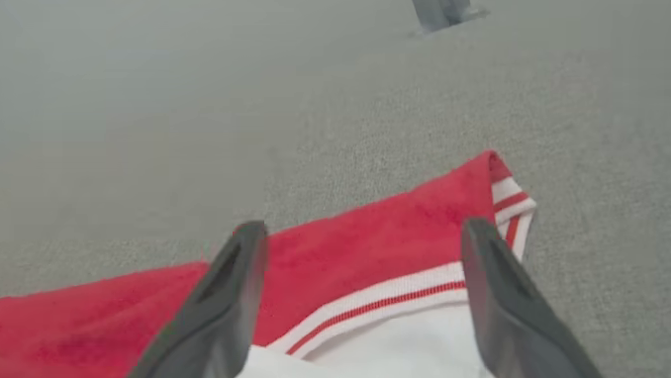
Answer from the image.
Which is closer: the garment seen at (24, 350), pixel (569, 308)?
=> Between pixel (569, 308) and the garment seen at (24, 350), the nearer to the camera turns out to be pixel (569, 308).
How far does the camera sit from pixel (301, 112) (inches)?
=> In camera coordinates, pixel (301, 112) has a depth of 13.6 inches.
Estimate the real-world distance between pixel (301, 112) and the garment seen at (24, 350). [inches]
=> The actual distance between pixel (301, 112) and the garment seen at (24, 350) is close to 8.3 inches.
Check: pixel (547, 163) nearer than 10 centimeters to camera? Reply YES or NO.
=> NO
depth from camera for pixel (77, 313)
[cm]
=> From the viewpoint of this photo, pixel (77, 313) is 23.8 centimeters away.
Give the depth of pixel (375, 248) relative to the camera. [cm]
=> Pixel (375, 248) appears at a camera distance of 19.5 centimeters.
